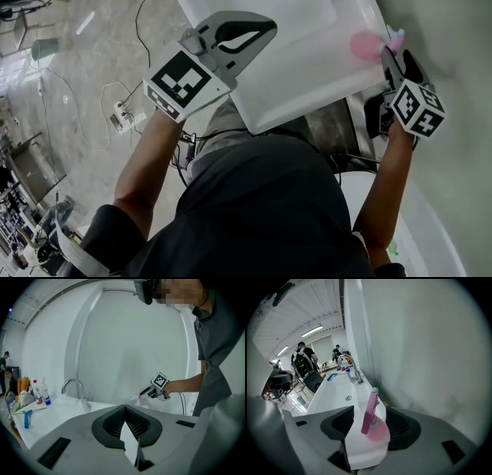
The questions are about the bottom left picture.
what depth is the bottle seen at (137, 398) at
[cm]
38.4
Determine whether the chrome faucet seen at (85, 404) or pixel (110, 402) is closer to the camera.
chrome faucet seen at (85, 404)
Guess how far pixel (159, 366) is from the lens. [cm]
62.1
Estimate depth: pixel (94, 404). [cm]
41.3
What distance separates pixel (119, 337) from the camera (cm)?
54.6
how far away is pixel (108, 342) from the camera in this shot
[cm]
54.6
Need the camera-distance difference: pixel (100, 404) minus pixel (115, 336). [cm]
-11.7
